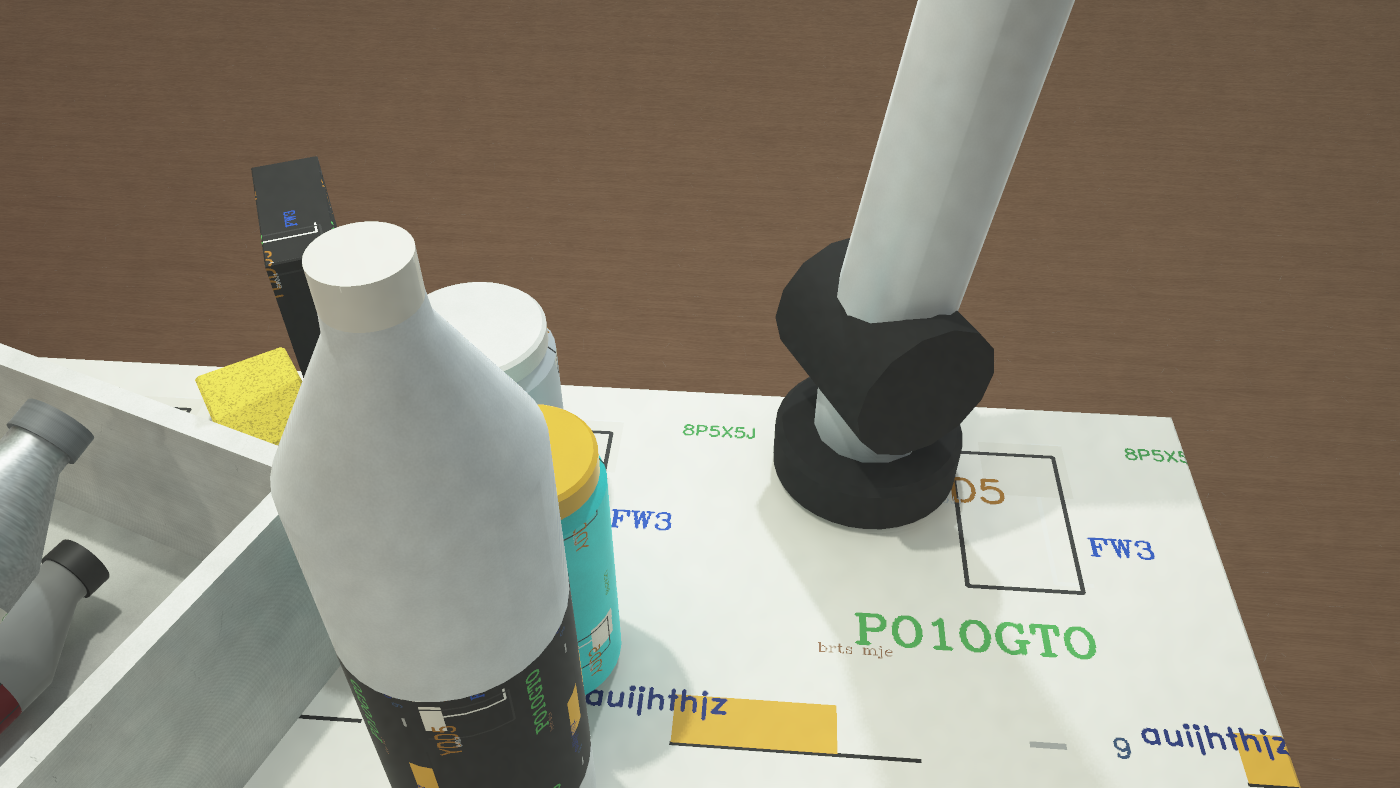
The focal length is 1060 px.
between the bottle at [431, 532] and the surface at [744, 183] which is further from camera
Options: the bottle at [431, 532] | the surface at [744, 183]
the surface at [744, 183]
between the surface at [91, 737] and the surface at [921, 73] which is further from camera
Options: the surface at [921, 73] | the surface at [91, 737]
the surface at [921, 73]
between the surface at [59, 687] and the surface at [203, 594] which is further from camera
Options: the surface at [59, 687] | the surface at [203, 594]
the surface at [59, 687]
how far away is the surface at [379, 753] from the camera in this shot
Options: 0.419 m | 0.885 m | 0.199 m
0.419 m
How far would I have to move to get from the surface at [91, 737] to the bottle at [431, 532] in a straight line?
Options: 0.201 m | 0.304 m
0.201 m
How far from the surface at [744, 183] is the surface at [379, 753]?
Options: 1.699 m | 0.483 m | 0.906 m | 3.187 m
1.699 m
